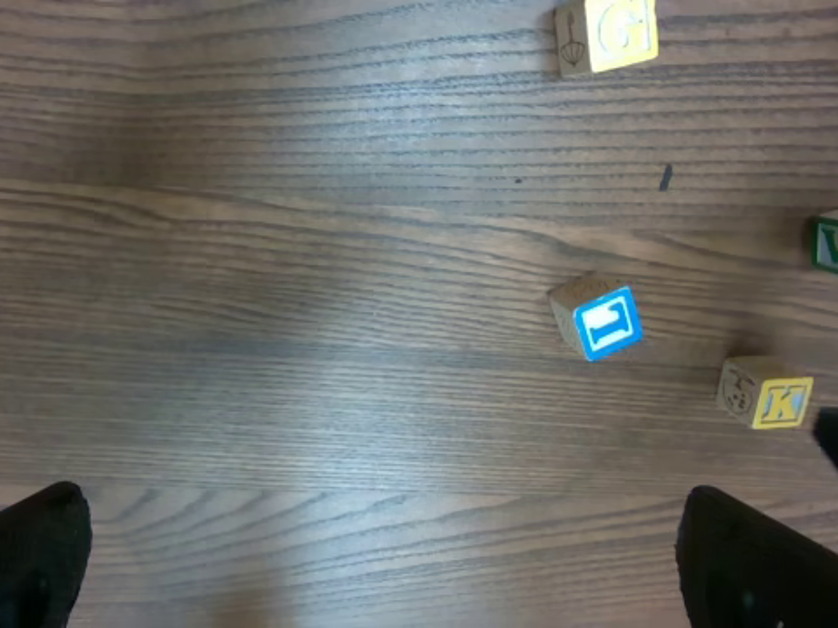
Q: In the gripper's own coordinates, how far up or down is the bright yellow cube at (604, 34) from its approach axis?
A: up 7.4 cm
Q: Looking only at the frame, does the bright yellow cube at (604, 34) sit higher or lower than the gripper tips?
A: higher
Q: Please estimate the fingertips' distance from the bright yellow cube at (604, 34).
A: 22.5 cm
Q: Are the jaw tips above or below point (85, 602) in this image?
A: above
